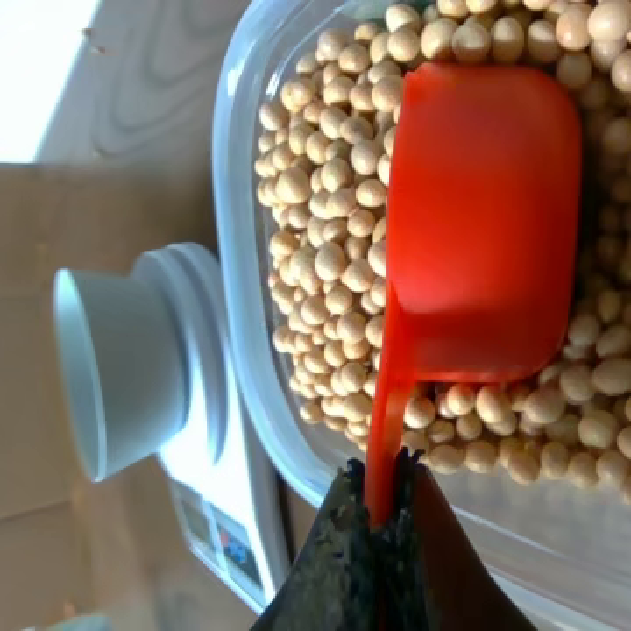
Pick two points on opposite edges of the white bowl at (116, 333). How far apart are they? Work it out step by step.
Actual size ≈ 9.8 cm
Opposite edges: (106, 275), (138, 460)
Size in pixels = √((138 - 106)² + (460 - 275)²) = 188 px
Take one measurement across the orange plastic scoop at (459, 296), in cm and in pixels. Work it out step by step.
Actual size ≈ 3.0 cm
Opposite edges: (387, 291), (569, 306)
Size in pixels = √((569 - 387)² + (306 - 291)²) = 183 px
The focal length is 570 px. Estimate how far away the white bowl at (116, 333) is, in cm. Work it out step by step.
Distance from the camera = focal length × actual size / size in pixels = 570 × 9.8 / 188 = 29.7 cm
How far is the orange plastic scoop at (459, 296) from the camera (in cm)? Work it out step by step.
Distance from the camera = focal length × actual size / size in pixels = 570 × 3.0 / 183 = 9.3 cm
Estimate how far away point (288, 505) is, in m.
0.311
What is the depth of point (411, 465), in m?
0.090
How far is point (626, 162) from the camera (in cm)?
9.1
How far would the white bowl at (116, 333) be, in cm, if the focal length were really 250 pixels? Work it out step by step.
Distance from the camera = focal length × actual size / size in pixels = 250 × 9.8 / 188 = 13.0 cm
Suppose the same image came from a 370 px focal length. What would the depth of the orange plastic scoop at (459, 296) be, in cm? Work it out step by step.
Distance from the camera = focal length × actual size / size in pixels = 370 × 3.0 / 183 = 6.1 cm
